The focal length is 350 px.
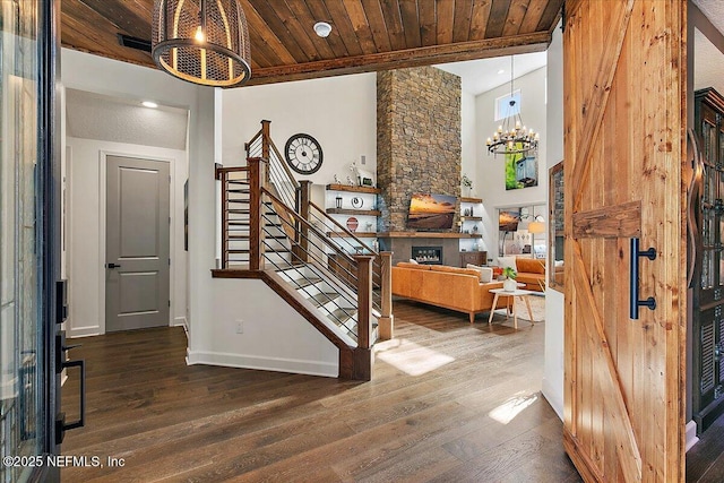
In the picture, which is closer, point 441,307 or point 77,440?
point 77,440

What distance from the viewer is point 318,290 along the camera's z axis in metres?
4.13

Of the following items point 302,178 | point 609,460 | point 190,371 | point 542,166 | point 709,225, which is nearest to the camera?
point 609,460

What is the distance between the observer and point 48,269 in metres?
0.84

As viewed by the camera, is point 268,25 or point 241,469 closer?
point 241,469

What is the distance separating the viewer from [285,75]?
339cm

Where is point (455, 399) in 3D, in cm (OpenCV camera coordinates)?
(74, 125, 275)

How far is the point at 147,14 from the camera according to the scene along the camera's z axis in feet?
8.29

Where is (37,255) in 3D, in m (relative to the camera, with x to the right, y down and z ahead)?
(-0.76, 0.03, 0.82)

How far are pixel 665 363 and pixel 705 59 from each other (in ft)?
7.97

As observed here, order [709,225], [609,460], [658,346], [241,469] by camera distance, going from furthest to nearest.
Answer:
1. [709,225]
2. [241,469]
3. [609,460]
4. [658,346]

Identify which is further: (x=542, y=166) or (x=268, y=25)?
(x=542, y=166)

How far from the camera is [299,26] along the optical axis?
2678 millimetres

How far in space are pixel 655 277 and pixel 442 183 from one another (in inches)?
324

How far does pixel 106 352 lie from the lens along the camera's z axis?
3916mm

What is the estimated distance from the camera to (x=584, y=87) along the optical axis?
1.80 meters

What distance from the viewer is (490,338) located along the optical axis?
4.46 metres

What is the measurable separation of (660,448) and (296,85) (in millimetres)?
7736

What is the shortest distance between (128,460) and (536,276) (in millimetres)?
7981

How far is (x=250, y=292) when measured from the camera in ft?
11.1

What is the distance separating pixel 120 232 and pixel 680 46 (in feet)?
19.4

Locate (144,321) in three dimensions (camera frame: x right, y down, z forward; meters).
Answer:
(-3.18, 1.17, 5.09)

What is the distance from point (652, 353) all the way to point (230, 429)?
234 cm
